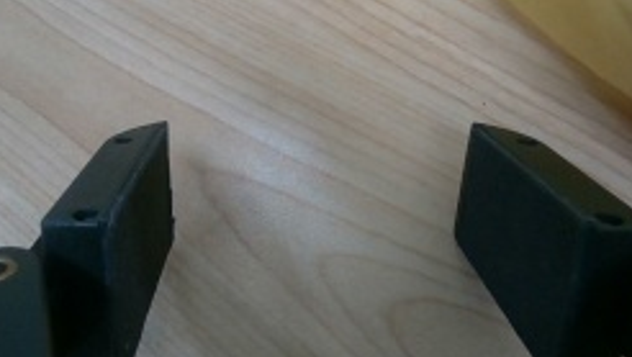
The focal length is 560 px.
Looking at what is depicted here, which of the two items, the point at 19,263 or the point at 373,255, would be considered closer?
the point at 19,263

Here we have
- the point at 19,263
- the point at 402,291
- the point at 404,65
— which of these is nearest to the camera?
the point at 19,263

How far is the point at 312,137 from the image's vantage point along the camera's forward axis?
120mm

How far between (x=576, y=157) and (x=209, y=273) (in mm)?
78

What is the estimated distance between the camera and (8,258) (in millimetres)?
64

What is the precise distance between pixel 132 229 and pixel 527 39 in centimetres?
10.1

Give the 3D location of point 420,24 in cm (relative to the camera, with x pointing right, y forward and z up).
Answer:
(2.4, 13.3, 3.7)

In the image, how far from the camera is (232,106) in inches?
4.85

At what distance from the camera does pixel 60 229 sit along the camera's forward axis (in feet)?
0.210

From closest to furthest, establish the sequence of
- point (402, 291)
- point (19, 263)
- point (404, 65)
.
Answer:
1. point (19, 263)
2. point (402, 291)
3. point (404, 65)

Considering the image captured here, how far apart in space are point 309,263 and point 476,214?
1.34 inches

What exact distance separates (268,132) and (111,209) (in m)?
0.058

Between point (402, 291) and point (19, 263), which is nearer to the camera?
point (19, 263)

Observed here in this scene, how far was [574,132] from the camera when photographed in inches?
4.78

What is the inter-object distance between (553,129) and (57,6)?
0.121 m

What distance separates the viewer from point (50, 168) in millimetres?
117

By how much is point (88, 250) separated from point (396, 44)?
0.089m

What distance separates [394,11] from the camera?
0.134 m

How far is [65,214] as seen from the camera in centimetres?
6.6

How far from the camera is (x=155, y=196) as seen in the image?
0.276 feet

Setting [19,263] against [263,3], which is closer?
[19,263]

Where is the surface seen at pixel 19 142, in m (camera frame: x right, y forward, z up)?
(-0.067, 0.119, 0.008)

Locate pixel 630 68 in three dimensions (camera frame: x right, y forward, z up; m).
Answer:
(0.052, 0.096, 0.018)
